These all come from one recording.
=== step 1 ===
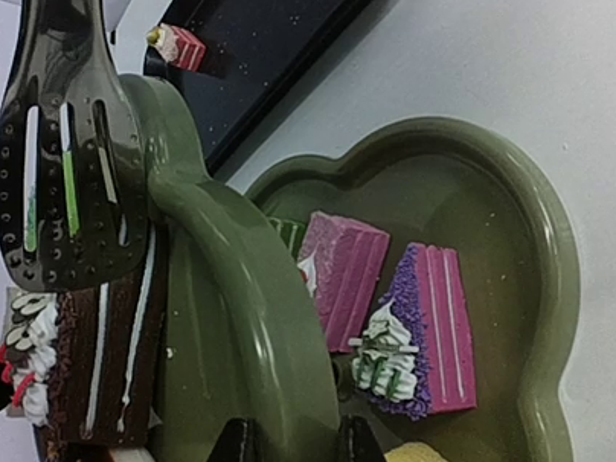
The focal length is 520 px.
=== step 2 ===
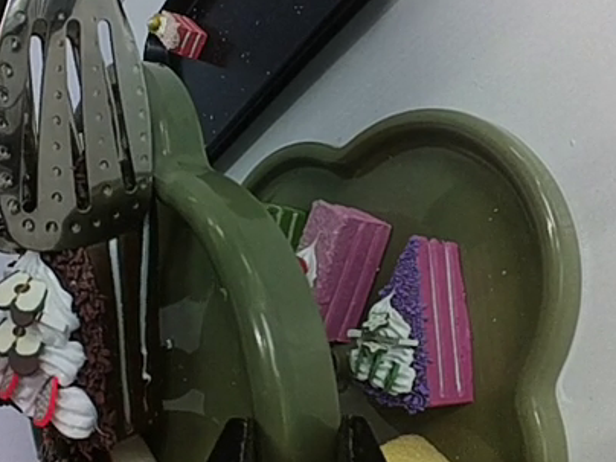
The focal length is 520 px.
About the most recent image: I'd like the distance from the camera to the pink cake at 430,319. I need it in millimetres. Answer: 206
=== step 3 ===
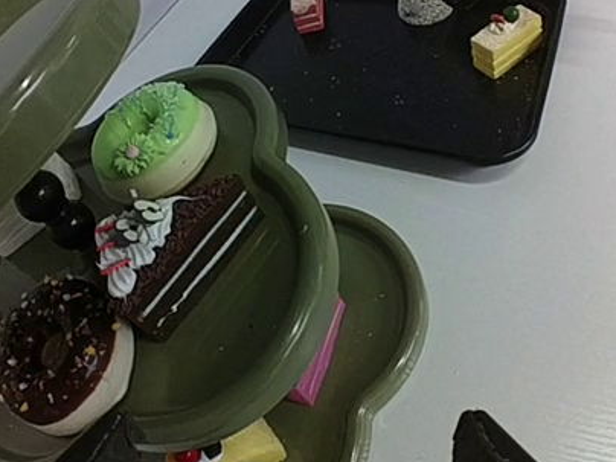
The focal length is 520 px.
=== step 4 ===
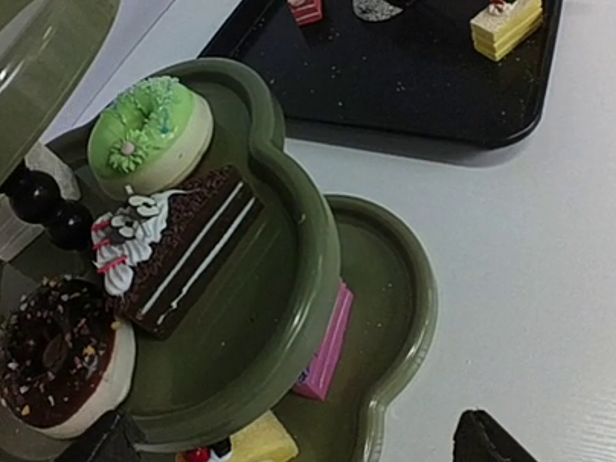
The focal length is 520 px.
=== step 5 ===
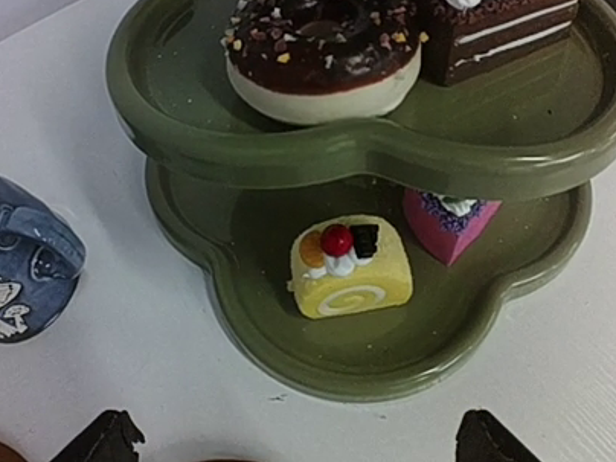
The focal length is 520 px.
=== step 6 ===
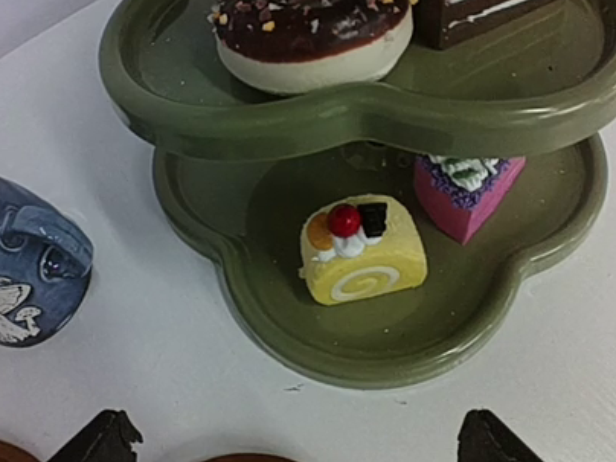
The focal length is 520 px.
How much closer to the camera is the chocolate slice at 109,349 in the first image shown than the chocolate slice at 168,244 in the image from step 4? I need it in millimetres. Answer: 60
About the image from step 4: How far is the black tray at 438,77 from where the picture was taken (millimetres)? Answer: 409
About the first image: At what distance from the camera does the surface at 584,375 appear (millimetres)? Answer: 176
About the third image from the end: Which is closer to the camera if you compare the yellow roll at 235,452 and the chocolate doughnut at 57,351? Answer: chocolate doughnut
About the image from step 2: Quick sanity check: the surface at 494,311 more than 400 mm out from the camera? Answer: No.
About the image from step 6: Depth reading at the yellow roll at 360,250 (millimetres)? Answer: 230
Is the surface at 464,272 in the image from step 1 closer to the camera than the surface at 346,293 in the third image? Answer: Yes.
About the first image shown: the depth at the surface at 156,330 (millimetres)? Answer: 135
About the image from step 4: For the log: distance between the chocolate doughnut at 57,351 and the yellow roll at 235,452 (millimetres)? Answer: 116
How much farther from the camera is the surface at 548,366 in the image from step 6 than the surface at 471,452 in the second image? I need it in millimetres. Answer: 36
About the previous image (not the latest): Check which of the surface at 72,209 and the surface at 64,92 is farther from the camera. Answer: surface at 64,92
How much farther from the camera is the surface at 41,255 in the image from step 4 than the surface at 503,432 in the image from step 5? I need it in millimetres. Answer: 181
